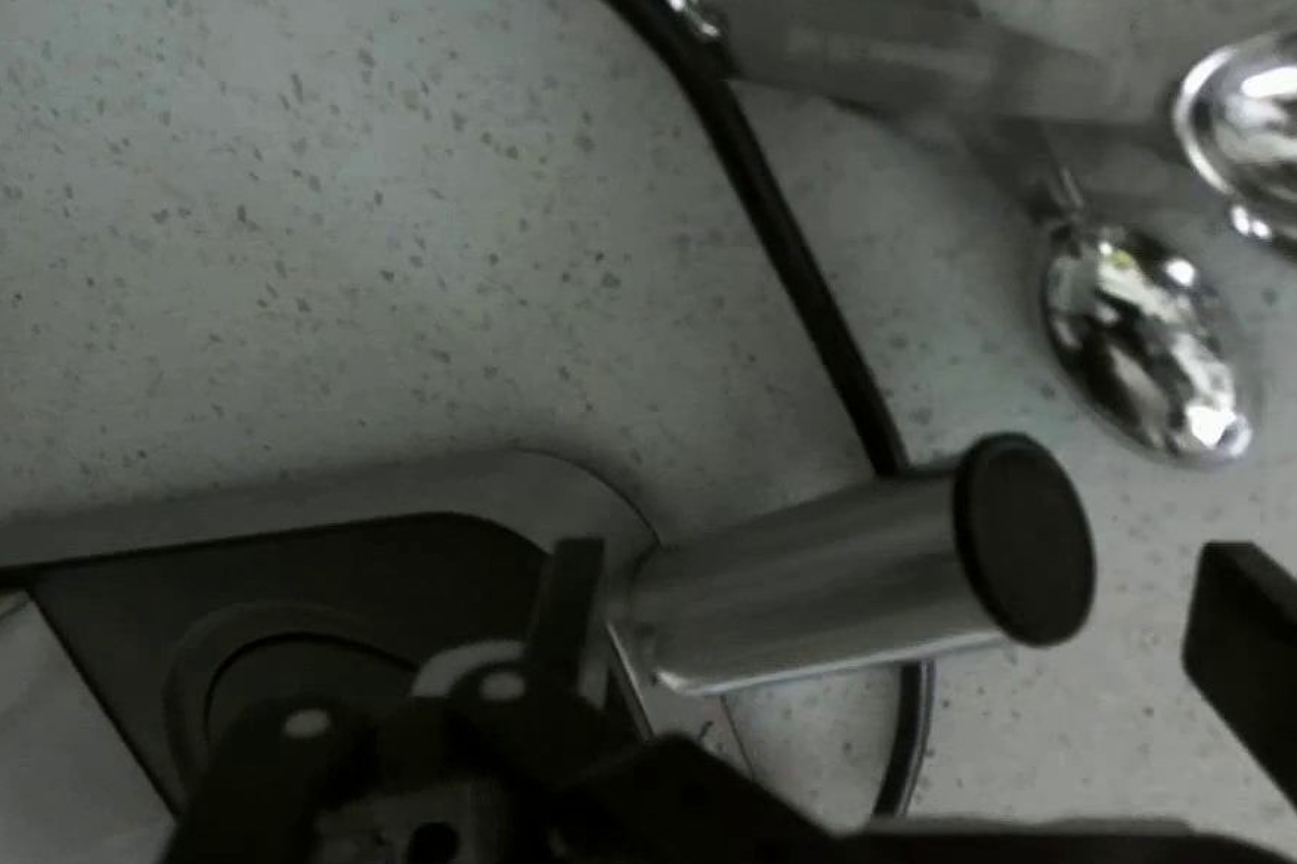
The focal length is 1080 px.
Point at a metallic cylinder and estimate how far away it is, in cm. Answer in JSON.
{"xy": [934, 563], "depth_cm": 16.0}
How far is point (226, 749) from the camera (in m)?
0.103
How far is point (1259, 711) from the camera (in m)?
0.140
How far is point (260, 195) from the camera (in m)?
0.234
